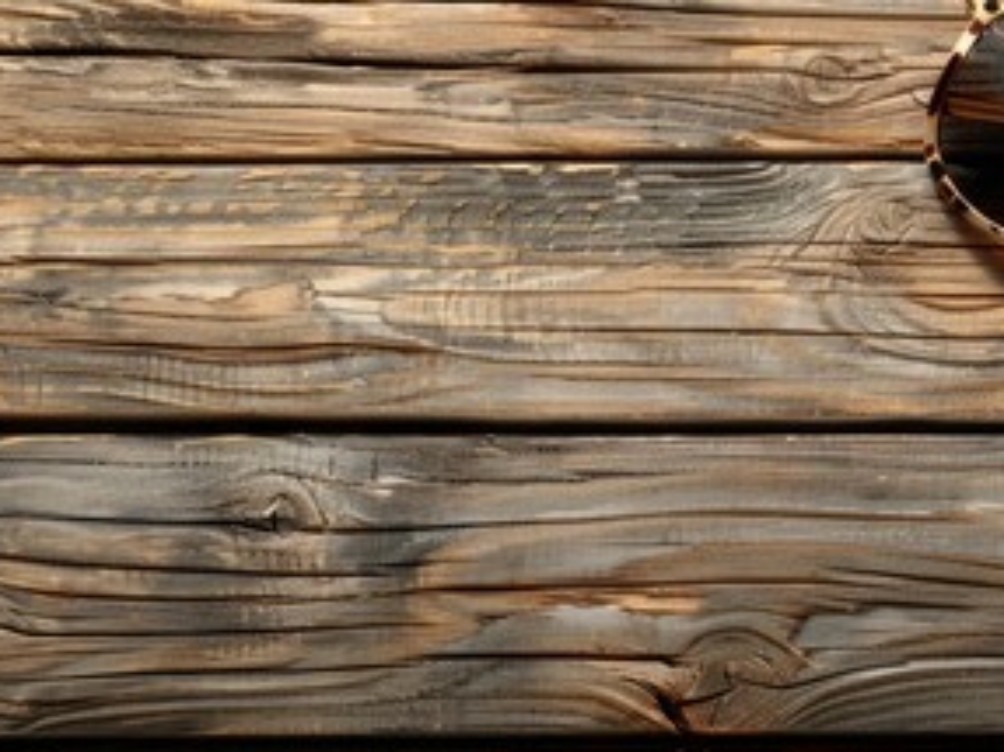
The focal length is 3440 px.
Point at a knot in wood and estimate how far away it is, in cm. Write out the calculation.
Location: (739, 669)
Edges: (694, 680), (802, 659)
Span in pixels = sqrt((802 - 694)^2 + (680 - 659)^2) = 110 px
Actual span ≈ 2.2 cm
Distance = focal length * actual span / span in pixels = 3440 * 2.2 / 110 = 68.8 cm
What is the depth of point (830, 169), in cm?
71.1
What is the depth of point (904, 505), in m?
0.696
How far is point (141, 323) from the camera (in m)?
0.702
